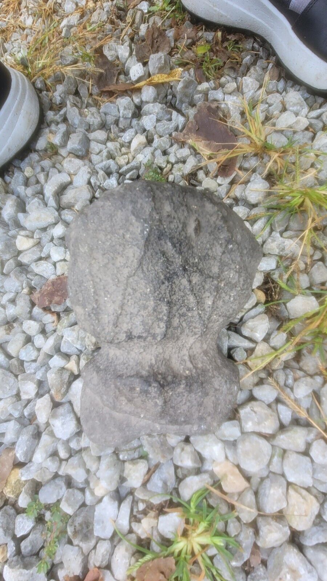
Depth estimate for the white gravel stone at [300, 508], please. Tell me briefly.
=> Maybe 33.9 centimeters.
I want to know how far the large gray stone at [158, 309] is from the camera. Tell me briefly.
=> I'd say 31.7 centimeters.
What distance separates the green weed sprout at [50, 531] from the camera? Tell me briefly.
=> Around 36.2 centimeters.
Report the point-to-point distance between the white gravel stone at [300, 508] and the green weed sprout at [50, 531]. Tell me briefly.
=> Somewhere around 19.1 centimeters.
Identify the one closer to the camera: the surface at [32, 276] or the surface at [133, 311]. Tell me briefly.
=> Pretty sure it's the surface at [133, 311].
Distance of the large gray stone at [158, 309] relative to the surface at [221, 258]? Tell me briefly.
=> That's roughly 5.6 centimeters.
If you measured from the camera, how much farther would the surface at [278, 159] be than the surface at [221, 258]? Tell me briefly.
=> I'd say 12.0 centimeters.
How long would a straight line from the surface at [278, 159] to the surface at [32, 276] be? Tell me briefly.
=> It's about 26.0 centimeters.
